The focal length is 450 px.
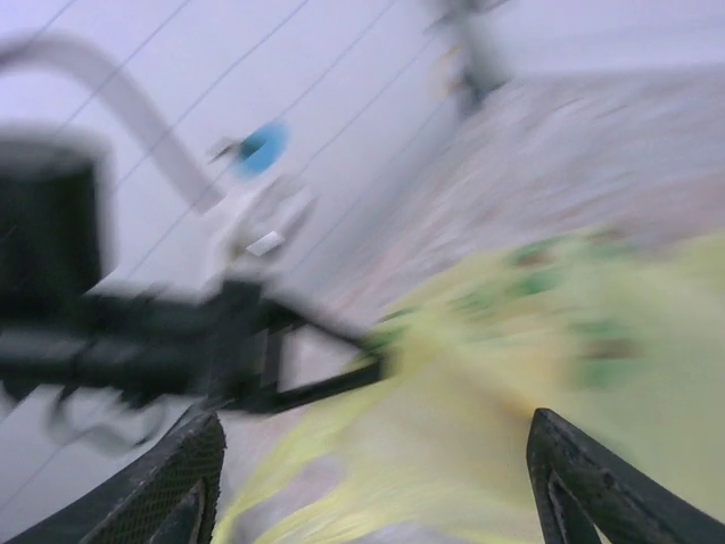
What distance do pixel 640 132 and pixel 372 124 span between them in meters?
0.369

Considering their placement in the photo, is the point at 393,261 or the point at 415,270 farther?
the point at 393,261

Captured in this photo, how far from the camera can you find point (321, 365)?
1.841ft

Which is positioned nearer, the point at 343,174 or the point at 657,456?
the point at 657,456

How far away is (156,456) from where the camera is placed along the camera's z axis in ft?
0.239

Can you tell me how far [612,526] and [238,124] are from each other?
61.9 cm

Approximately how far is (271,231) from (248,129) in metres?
0.408

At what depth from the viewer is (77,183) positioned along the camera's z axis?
18.0 centimetres

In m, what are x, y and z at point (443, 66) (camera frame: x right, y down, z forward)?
(0.133, -0.337, 0.726)

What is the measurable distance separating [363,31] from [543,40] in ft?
0.870

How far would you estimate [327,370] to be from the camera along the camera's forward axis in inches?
21.69

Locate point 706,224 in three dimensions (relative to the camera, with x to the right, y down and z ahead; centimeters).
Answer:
(29.5, -4.1, 37.4)

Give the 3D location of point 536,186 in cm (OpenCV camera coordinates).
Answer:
(20.8, -10.3, 52.8)

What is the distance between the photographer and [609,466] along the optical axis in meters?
0.067

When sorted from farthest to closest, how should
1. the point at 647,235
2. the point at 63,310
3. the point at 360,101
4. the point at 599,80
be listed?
1. the point at 360,101
2. the point at 599,80
3. the point at 647,235
4. the point at 63,310

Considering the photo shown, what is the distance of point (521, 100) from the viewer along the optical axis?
65.8 centimetres

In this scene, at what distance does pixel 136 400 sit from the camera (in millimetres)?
222

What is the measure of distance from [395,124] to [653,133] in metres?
0.369

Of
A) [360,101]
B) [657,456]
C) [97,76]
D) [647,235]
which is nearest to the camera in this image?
[657,456]

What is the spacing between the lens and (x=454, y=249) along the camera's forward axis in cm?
54.7

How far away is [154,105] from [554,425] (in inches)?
23.35

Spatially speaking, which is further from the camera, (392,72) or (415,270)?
(392,72)

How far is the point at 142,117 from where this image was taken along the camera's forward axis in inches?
21.31
